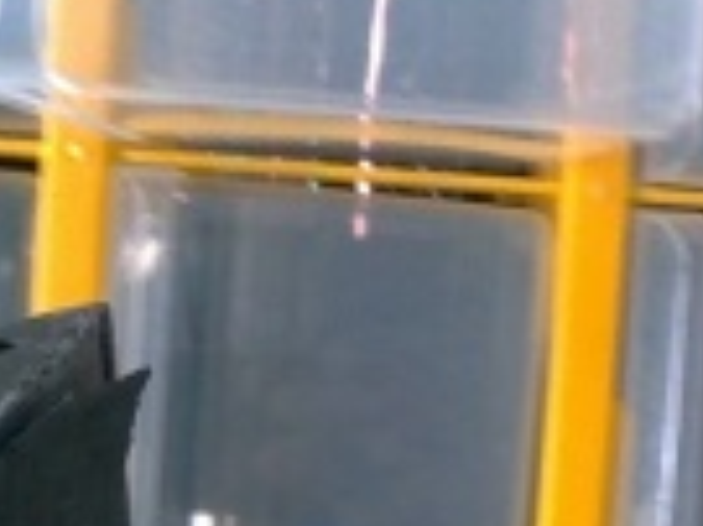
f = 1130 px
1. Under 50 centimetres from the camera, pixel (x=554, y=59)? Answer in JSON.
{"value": true}
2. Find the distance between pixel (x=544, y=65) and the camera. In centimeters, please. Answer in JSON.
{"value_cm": 20.3}
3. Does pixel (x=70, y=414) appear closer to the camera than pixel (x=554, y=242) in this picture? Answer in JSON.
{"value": true}
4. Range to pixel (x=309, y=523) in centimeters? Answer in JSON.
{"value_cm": 21.7}
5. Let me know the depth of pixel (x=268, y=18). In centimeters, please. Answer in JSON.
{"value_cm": 20.4}
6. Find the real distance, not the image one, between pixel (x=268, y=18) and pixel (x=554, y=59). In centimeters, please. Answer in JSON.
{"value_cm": 5.2}
